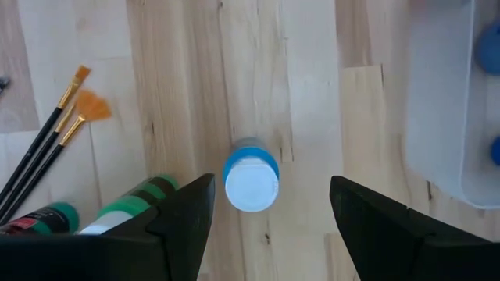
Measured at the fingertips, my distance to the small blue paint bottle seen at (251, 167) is 2 centimetres.
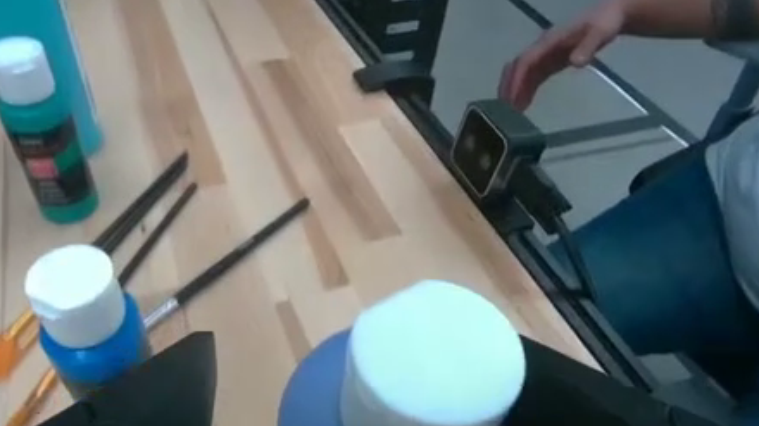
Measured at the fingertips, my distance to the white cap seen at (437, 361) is 2 centimetres.
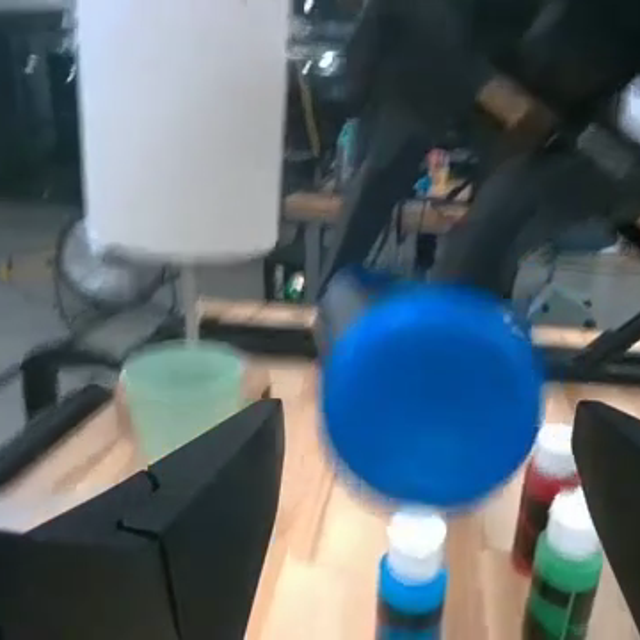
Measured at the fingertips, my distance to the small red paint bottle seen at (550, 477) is 27 centimetres.
